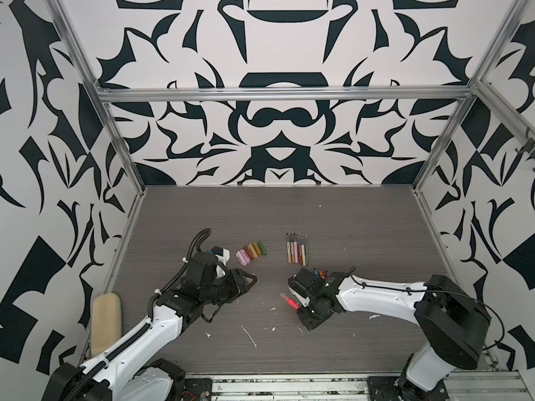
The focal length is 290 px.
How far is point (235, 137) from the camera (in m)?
1.106
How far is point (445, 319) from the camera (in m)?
0.458
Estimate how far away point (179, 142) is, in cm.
111.3
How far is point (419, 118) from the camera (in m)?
1.044
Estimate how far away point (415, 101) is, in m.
0.990
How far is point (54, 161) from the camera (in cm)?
78.3
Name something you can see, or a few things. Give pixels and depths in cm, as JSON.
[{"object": "beige fountain pen", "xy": [288, 247], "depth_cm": 103.6}, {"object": "green pen pink cap", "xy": [307, 251], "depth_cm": 102.5}]
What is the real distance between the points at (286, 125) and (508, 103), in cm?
65.2
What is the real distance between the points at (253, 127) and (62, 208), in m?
0.652
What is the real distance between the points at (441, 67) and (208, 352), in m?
1.107
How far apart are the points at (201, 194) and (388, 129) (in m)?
0.772
